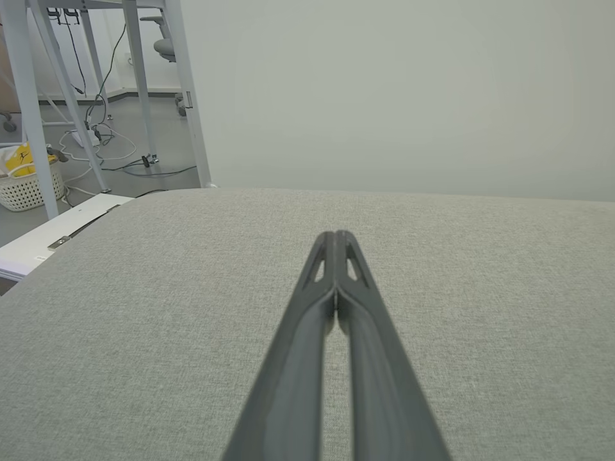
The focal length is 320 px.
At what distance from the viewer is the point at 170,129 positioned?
2.111 m

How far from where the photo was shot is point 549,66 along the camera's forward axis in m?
0.521

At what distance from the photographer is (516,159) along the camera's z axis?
62.6 cm

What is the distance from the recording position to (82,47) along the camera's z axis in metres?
2.209

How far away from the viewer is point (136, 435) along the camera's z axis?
0.198m

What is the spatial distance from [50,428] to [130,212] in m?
0.303

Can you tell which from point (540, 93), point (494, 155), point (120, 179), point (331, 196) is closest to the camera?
point (331, 196)

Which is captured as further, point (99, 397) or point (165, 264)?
point (165, 264)

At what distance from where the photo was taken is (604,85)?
0.523 metres

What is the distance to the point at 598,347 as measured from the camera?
0.226 m

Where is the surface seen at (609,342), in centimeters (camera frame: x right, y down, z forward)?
(23.8, 8.9, 22.8)

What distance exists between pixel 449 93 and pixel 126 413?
662 millimetres

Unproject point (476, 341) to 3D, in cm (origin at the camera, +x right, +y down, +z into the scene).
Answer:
(13.2, 8.6, 23.7)

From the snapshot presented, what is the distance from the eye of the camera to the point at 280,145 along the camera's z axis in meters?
0.694

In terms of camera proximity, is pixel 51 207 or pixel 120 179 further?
pixel 120 179

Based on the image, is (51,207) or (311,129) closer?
(311,129)

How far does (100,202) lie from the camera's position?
34.64 inches

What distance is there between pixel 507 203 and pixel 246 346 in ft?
1.337

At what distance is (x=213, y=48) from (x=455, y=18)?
454 mm

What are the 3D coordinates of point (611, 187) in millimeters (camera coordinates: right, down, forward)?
(664, -94, 624)

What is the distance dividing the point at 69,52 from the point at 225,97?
7.967 feet

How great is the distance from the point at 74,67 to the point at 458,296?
118.84 inches

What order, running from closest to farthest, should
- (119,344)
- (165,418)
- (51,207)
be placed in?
1. (165,418)
2. (119,344)
3. (51,207)
